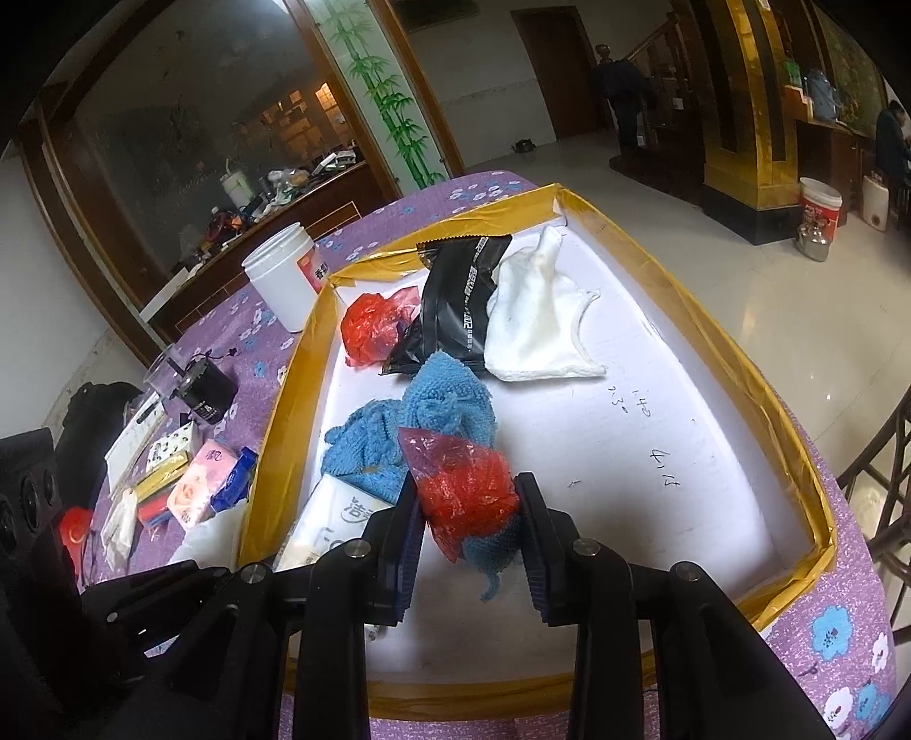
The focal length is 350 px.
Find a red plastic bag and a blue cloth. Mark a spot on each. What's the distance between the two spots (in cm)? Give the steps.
Red plastic bag: at (467, 490), depth ≈ 9.5 cm
Blue cloth: at (490, 547), depth ≈ 9.9 cm
Gap in the image plane ≈ 2.1 cm
Depth gap = 9.9 - 9.5 = 0.4 cm
Total distance = √(gap in the image plane² + depth gap²) = √(2.1² + 0.4²) = 2.1 cm
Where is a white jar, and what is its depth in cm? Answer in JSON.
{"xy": [285, 279], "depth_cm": 31.9}
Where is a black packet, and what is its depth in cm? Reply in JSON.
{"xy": [462, 296], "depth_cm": 20.3}
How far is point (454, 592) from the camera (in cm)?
12.6
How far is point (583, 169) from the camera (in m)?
2.525
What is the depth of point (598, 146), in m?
2.980
